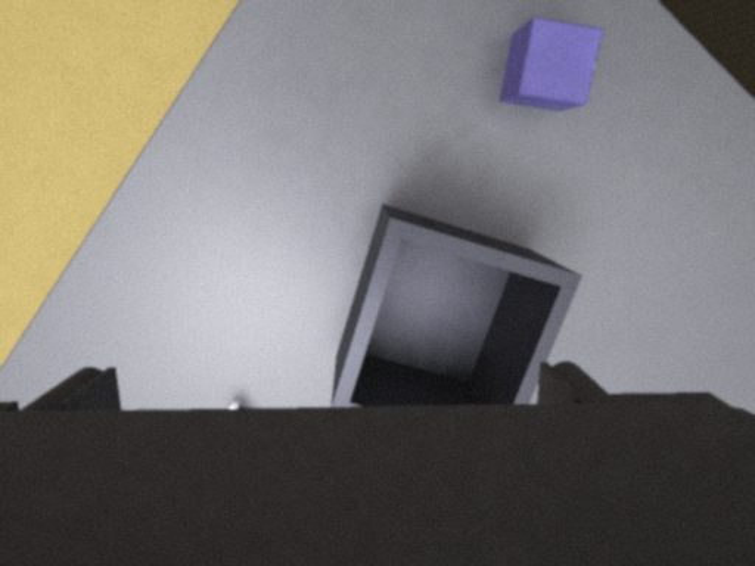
How far away is the cube at (550, 65) from the hand's fingertips? Answer in inches. Roughly is fine. Answer in JSON.
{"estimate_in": 8}
How far away is the bin at (449, 317) from the hand's fingertips? Answer in inches. Roughly is fine. Answer in JSON.
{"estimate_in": 7}
How far away is the spot at (189, 223) from the hand's fingertips? Answer in inches. Roughly is fine. Answer in JSON.
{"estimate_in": 8}
How far away is the spot at (477, 9) from the hand's fingertips? Answer in inches. Roughly is fine. Answer in JSON.
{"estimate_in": 9}
How far away is the spot at (481, 325) from the hand's fingertips? Answer in inches. Roughly is fine. Answer in JSON.
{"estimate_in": 8}
